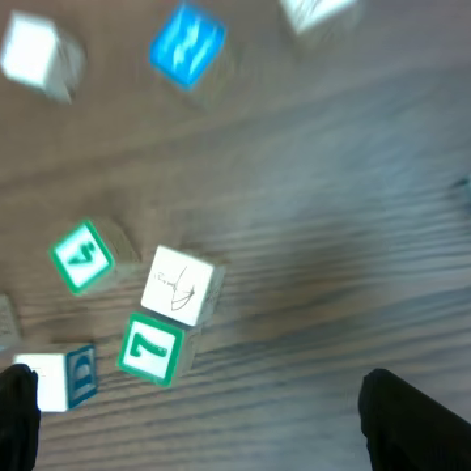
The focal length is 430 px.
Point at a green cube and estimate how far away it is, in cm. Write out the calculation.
Location: (92, 255)
Edges: (61, 276), (123, 235)
Apparent span = √((123 − 61)² + (276 − 235)²) = 74 px
True span ≈ 3.8 cm
Depth = focal length × true span / apparent span = 430 × 3.8 / 74 = 22.1 cm
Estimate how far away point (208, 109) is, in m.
0.23
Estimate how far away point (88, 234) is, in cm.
21.5
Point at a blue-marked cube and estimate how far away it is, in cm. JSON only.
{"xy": [191, 56], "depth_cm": 20.1}
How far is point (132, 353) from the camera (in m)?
0.21
